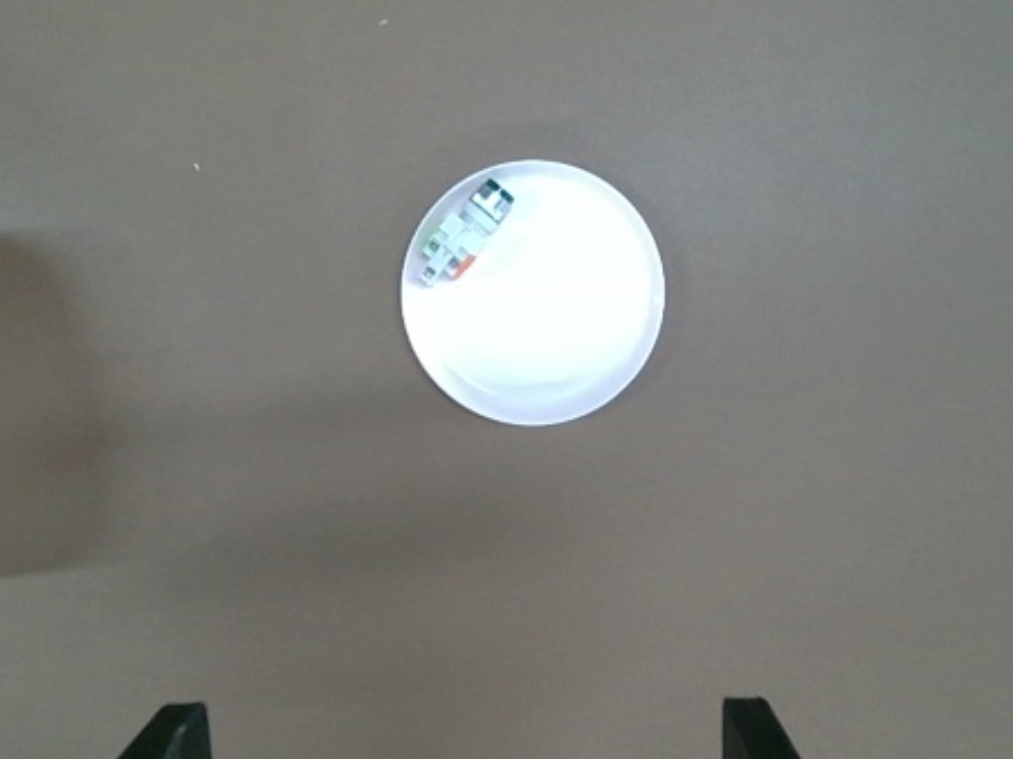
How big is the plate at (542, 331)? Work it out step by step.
Physical span ≈ 18.5 cm
Edges: (440, 386), (626, 200)
Apparent span = √((626 − 440)² + (386 − 200)²) = 263 px
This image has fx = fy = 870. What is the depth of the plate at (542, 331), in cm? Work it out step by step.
Distance = focal length × physical span / apparent span = 870 × 18.5 / 263 = 61.2 cm
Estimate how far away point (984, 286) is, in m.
0.62
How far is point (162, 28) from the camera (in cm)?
60.5
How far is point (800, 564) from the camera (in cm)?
65.0
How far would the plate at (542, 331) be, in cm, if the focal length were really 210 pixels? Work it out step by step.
Distance = focal length × physical span / apparent span = 210 × 18.5 / 263 = 14.8 cm
